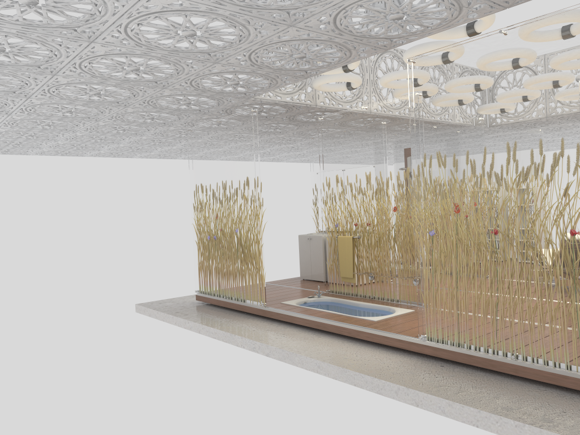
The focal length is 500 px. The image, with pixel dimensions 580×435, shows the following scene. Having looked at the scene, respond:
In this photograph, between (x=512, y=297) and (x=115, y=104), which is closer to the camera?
(x=512, y=297)

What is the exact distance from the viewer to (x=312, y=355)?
4.90 meters

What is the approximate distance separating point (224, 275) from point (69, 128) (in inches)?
149

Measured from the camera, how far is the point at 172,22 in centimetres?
399

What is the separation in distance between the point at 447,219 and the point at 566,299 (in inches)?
44.3

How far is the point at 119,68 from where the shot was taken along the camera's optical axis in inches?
202

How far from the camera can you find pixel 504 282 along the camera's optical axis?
399 centimetres

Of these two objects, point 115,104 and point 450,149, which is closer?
point 450,149

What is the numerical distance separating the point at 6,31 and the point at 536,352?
4835mm

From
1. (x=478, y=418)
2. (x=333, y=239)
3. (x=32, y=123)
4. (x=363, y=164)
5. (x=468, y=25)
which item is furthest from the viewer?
(x=32, y=123)

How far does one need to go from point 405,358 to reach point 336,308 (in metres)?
1.86

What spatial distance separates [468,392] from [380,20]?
3023mm

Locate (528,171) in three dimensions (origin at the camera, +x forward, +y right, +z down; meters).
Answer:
(3.80, 1.80, -0.35)

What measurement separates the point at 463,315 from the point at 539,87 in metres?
1.92

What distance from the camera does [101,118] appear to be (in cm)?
773

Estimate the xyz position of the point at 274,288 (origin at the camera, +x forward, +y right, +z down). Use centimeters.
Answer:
(810, -24, 115)

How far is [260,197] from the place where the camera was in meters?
6.63

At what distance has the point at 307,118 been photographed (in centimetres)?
855

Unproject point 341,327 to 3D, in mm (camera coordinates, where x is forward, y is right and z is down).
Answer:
(5474, 565, 1201)

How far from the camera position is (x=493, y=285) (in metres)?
4.07

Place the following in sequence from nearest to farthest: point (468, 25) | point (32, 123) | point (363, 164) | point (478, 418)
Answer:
point (478, 418) → point (468, 25) → point (363, 164) → point (32, 123)

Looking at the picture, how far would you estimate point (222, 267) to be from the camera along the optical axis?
732 centimetres
